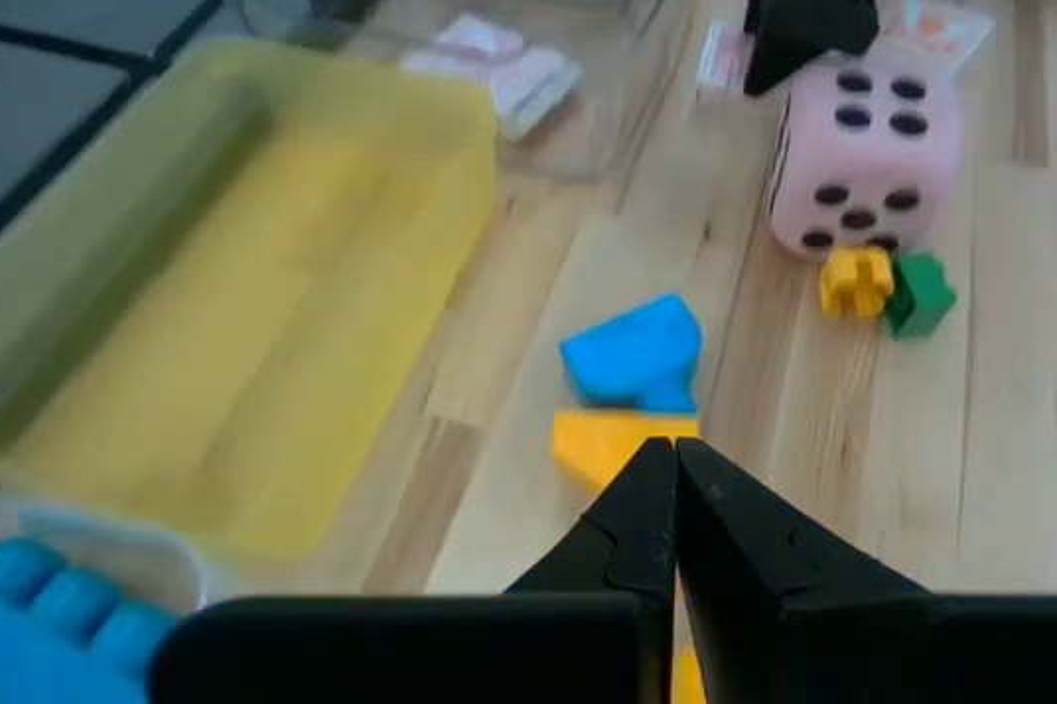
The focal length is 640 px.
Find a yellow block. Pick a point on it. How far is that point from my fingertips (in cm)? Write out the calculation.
Where the fingertips would meet: pixel (680, 467), depth ≈ 11.0 cm
Yellow block: pixel (856, 279), depth ≈ 32.1 cm
Forward = object depth - fingertip depth = 32.1 - 11.0 = 21.1 cm
Right of the fingertips ≈ 10.8 cm
Down from the fingertips ≈ -5.8 cm
Distance = sqrt(forward^2 + right^2 + down^2) = sqrt(21.1^2 + 10.8^2 + (-5.8)^2) = 24.4 cm
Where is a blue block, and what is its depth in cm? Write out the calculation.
Location: (632, 357)
Opposite edges: (581, 395), (701, 344)
Apparent size = sqrt((701 - 581)^2 + (395 - 344)^2) = 130 px
Actual size ≈ 6.0 cm
Distance = focal length * actual size / apparent size = 640 * 6.0 / 130 = 29.5 cm
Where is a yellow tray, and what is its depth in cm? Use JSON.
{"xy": [219, 277], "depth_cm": 35.8}
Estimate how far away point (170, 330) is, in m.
0.34
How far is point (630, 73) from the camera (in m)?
0.44
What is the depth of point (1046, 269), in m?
0.35
